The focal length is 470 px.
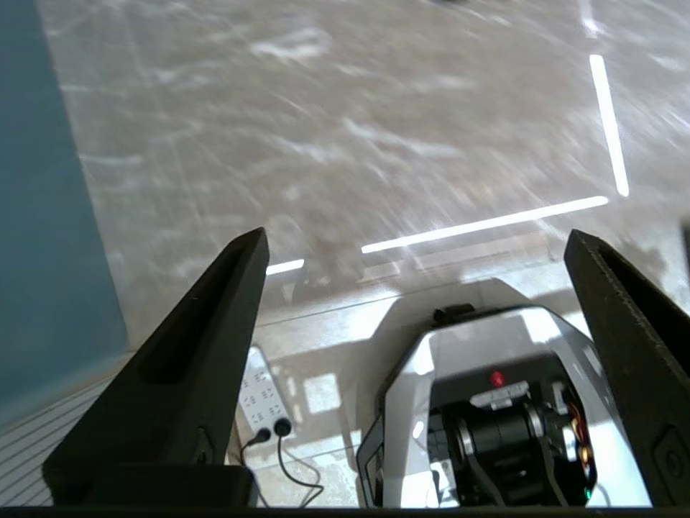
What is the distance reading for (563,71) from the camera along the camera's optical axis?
0.840ft

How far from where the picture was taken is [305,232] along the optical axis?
24.2 centimetres

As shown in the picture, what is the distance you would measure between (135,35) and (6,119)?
72 mm

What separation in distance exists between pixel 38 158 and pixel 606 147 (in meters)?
0.296

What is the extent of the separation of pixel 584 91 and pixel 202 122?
0.209m

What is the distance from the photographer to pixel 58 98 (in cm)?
24.0

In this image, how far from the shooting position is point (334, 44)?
0.250 meters

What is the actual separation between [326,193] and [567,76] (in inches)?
5.95

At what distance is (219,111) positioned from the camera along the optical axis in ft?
0.801

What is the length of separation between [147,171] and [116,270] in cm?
5.1

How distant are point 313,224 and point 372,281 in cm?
4.2

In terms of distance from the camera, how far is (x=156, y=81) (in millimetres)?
244

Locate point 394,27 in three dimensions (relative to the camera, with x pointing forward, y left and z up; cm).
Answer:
(25.2, -2.7, 12.4)

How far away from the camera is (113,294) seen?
24.1cm

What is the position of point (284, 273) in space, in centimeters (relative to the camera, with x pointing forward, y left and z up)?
(24.1, 3.0, -0.7)

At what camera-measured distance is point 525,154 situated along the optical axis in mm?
252

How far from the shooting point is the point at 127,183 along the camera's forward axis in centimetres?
23.9

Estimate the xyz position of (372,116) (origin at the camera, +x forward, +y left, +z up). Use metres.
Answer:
(0.249, -0.015, 0.075)
